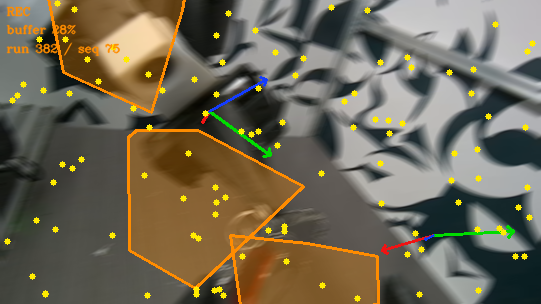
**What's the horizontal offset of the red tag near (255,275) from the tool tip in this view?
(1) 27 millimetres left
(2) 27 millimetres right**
(1)

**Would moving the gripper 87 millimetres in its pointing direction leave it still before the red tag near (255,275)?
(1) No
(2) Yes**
(1)

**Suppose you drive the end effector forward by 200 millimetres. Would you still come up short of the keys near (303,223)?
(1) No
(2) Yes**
(1)

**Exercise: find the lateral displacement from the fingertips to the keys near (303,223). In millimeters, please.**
3 millimetres right

